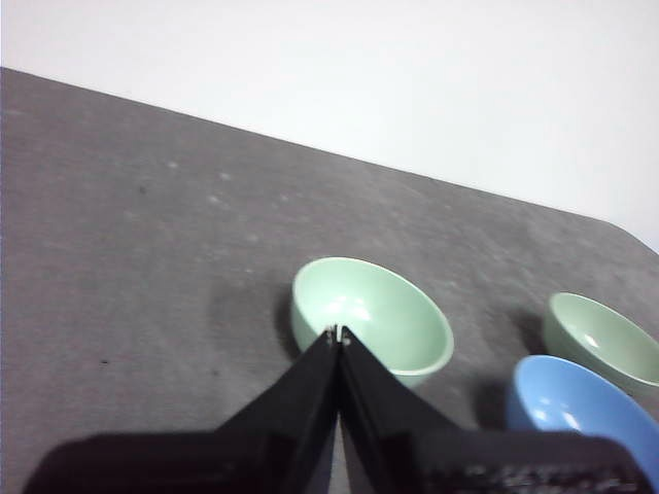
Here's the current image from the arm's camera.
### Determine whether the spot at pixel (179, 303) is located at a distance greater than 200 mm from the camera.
yes

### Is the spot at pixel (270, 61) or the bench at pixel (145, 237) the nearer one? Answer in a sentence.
Looking at the spot at pixel (270, 61) and the bench at pixel (145, 237), the camera sits closer to the bench at pixel (145, 237).

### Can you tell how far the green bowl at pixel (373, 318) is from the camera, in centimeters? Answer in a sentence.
The green bowl at pixel (373, 318) appears at a camera distance of 43.6 cm.

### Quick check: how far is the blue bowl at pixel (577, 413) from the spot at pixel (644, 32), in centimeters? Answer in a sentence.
As the crow flies, the blue bowl at pixel (577, 413) to the spot at pixel (644, 32) is 78.2 cm.

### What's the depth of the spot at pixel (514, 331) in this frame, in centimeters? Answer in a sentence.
The spot at pixel (514, 331) is at a depth of 55.0 cm.

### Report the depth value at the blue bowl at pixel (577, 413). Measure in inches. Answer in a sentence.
Seen from the camera, the blue bowl at pixel (577, 413) lies at a depth of 16.6 in.

